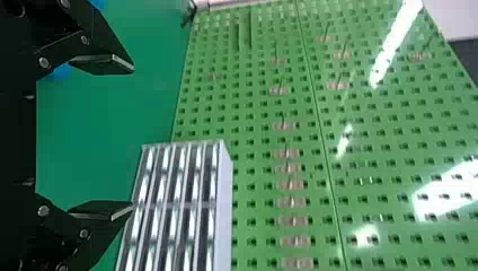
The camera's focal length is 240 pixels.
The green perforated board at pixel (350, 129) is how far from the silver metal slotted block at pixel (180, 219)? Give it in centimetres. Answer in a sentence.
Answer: Going straight from the silver metal slotted block at pixel (180, 219) to the green perforated board at pixel (350, 129) covers 55.5 cm.
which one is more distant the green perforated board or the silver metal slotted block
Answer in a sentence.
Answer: Comparing the silver metal slotted block and the green perforated board, the more distant object is the green perforated board.
